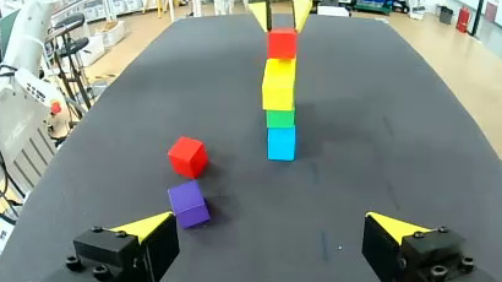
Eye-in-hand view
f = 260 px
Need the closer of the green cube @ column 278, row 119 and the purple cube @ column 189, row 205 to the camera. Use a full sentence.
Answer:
Comparing how far the green cube @ column 278, row 119 and the purple cube @ column 189, row 205 are from the camera, the nearer is the purple cube.
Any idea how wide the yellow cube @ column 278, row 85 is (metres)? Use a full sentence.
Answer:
Side to side, the width of the yellow cube @ column 278, row 85 is about 0.031 metres.
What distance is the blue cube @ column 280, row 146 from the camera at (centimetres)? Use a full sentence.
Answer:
The blue cube @ column 280, row 146 appears at a camera distance of 28.9 centimetres.
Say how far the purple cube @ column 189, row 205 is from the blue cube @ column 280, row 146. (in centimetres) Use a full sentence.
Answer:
The distance from the purple cube @ column 189, row 205 to the blue cube @ column 280, row 146 is 12.2 centimetres.
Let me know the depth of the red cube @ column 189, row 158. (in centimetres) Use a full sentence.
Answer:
The red cube @ column 189, row 158 sits 25.4 centimetres from the camera.
